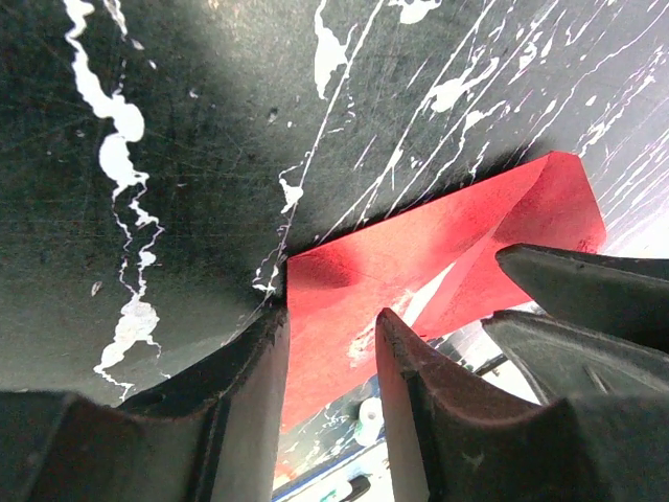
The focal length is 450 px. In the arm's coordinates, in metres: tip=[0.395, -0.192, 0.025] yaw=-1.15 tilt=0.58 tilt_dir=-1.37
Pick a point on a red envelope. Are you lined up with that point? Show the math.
Red envelope: at (362, 274)
Spot straight below the gripper: (320, 295)
Offset right in the picture ≈ 0.016 m
Offset up in the picture ≈ -0.001 m
Picture right, in the arm's axes = (cos(yaw), sin(yaw)) = (cos(-1.15), sin(-1.15)) = (0.408, -0.913)
Picture up, in the arm's axes = (-sin(yaw), cos(yaw)) = (0.913, 0.408)
Move = offset right × picture right + offset up × picture up = 0.016 × (0.408, -0.913) + (-0.001) × (0.913, 0.408) = (0.006, -0.015) m
Target = tip + move = (0.395, -0.192) + (0.006, -0.015) = (0.401, -0.207) m
Length of the move = √(0.006² + (-0.015)²) = 0.016 m
Lined up (within 0.02 m)? 0.016 < 0.02, so yes
